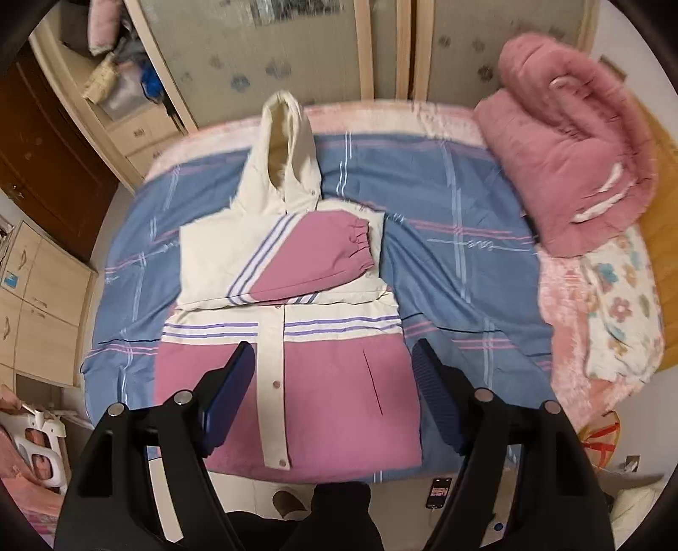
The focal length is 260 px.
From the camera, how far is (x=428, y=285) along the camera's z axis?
1.716ft

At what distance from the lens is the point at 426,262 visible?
54.5 cm

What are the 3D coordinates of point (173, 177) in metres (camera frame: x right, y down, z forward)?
(-0.571, -0.348, 0.746)

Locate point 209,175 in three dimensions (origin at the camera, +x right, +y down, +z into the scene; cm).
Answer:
(-40.5, -32.7, 72.8)

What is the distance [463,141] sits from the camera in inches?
28.42

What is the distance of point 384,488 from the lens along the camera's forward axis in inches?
28.41

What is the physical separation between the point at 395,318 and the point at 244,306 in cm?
31.6

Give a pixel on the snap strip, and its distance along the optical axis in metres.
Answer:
(271, 381), 0.459 metres

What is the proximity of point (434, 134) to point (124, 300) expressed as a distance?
1.113m

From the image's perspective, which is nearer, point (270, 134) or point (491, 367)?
point (491, 367)

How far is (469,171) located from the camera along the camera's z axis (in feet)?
2.146

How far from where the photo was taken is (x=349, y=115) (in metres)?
0.820

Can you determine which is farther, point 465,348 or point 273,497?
point 273,497

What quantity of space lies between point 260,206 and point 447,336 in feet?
1.670

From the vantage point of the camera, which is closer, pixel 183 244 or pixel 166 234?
pixel 183 244

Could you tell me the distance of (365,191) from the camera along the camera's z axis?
64.5 centimetres

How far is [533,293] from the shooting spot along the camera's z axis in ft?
1.624

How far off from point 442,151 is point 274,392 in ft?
2.593
